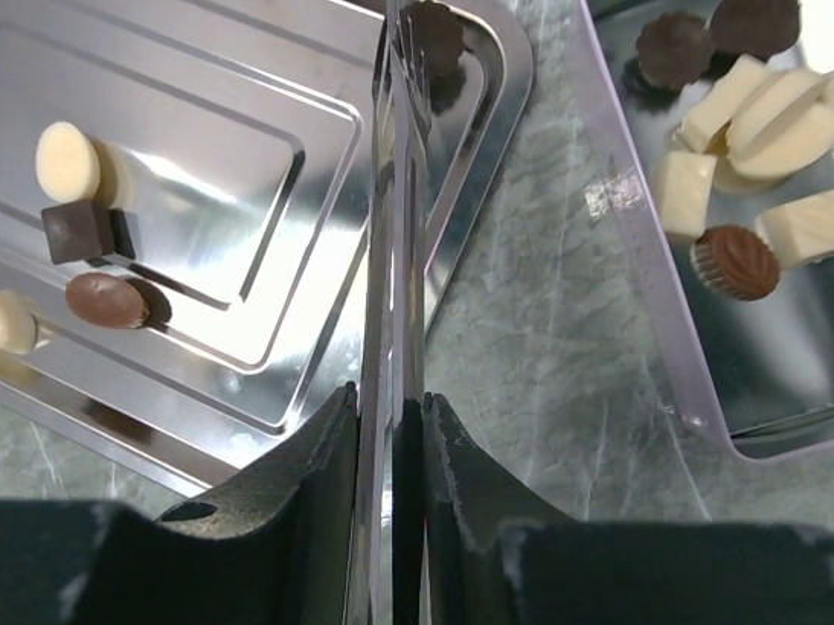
<question>Assuming x increases rightward, does the steel tray at x=221, y=76 have a smaller x-coordinate than the image's centre pixel?</question>
<answer>yes</answer>
<question>Which direction, left or right, would you tug the steel tray at x=221, y=76 to get it nearer the middle of the image?</question>
<answer>right</answer>
